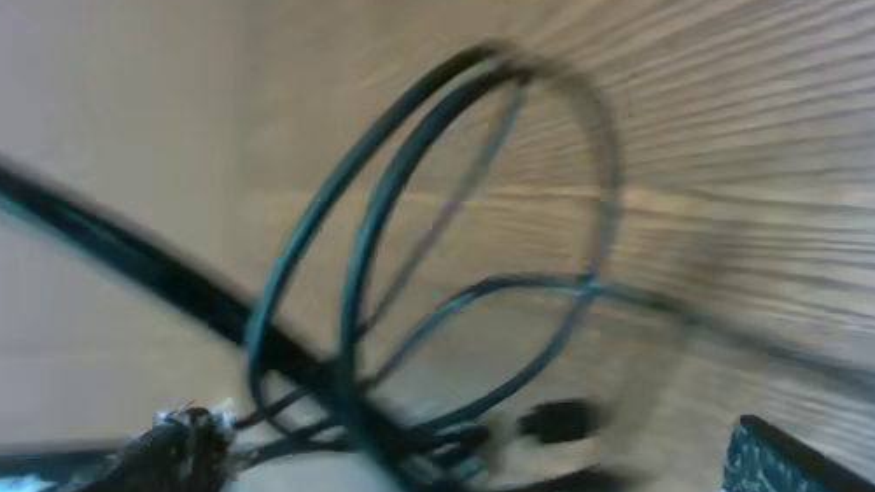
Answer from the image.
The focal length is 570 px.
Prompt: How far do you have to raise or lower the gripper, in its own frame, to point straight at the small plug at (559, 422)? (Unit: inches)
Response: down 6.7 inches

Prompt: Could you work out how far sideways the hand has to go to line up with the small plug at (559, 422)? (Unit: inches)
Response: right 1.7 inches

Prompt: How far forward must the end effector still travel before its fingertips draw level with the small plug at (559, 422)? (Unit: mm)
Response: 188 millimeters

